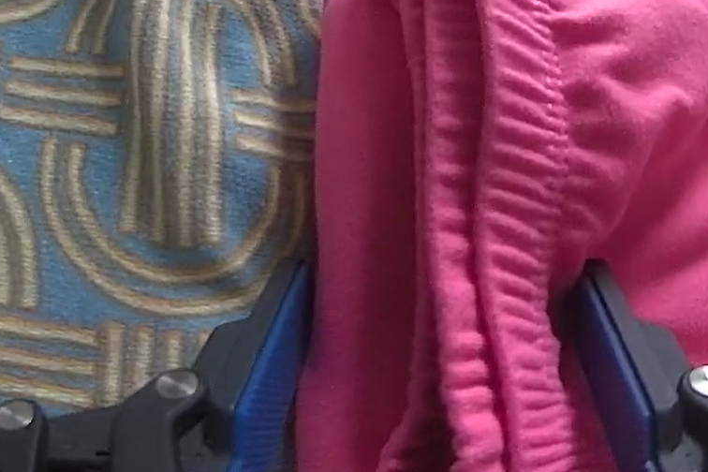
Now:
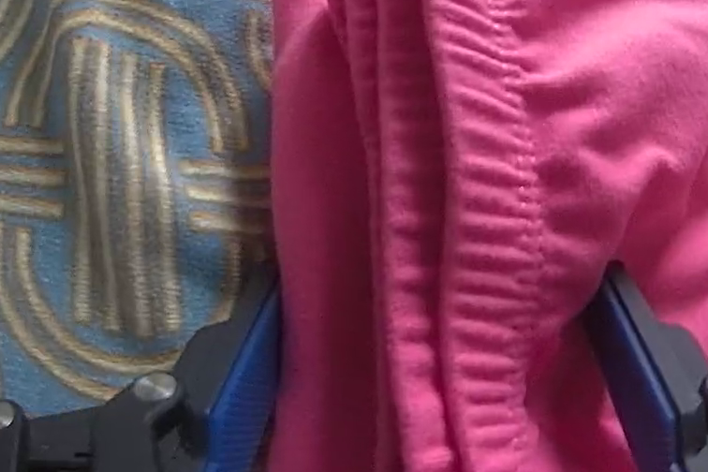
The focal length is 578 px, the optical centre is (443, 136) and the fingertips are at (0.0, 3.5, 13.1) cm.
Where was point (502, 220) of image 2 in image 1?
[533, 128]
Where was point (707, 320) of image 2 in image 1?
out of view
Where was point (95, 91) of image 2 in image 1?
[157, 19]
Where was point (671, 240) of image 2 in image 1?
[686, 179]
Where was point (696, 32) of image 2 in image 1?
out of view
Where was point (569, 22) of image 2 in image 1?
out of view
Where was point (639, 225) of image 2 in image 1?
[657, 160]
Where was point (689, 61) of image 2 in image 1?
[699, 17]
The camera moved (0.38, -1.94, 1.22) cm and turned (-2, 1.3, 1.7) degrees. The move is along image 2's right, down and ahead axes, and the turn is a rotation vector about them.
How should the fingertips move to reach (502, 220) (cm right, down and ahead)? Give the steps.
Match in image 1: (533, 128)
Lens distortion: small
Without the rotation = (533, 128) rotated by (2, -1.3, -1.7) degrees = (519, 105)
Disparity in y = 105 - 220 = -115 px
Pixels from centre = 105 - 136 = -31 px
Depth = (focal length * move down - pixels from centre * move ahead) / disparity = (578 * (-1.94) - (-31) * 1.22) / (-115) = (-1121.32 - (-37.82)) / (-115) = -1083.5 / (-115) = 9.4 cm
Right of the camera = (x - centre x) * depth / focal length = (502 - 443) * 9.4 / 578 = 1.0 cm
Down from the camera = (y - centre y) * depth / focal length = (220 - 136) * 9.4 / 578 = 1.4 cm
From the fingertips = (right, down, depth) - fingertips = (1.0, 1.4, 9.4) - (0.0, 3.5, 13.1) = (1.0, -2.1, -3.7) cm
Would closing now pinch that exact spot? no
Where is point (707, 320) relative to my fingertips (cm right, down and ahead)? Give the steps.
Match in image 1: out of view, so can't triangulate
Depth by eye ≈ 12.2 cm
Right of the camera ≈ 6.3 cm
Down from the camera ≈ 4.4 cm
From the fingertips = (right, down, depth) - fingertips = (6.3, 4.4, 12.2) - (0.0, 3.5, 13.1) = (6.3, 0.9, -0.9) cm
Would closing now pinch that exact spot? no
